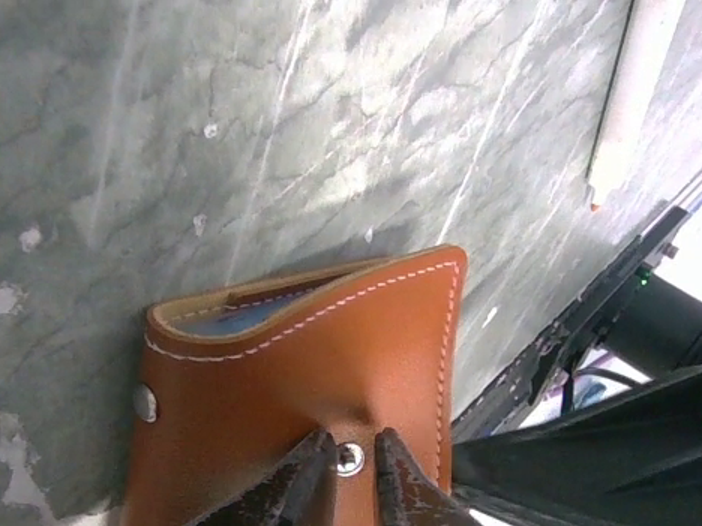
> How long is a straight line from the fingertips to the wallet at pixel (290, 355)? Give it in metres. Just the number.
0.035
